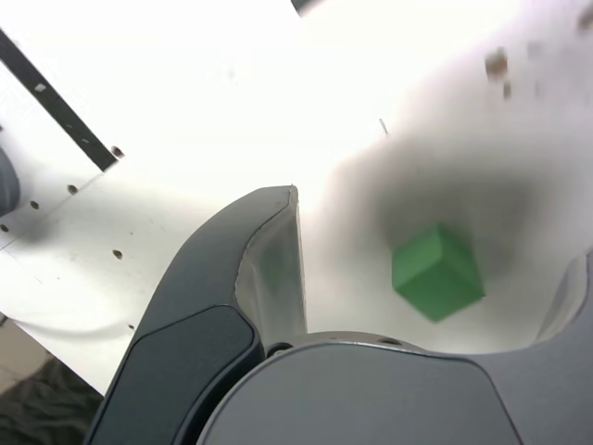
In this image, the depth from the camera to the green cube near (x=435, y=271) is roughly 214mm.
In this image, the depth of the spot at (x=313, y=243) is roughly 273mm.
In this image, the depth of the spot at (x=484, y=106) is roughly 198mm.
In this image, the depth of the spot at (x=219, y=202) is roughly 272mm.
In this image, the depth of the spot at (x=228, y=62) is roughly 215mm.
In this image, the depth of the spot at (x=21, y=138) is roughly 279mm.
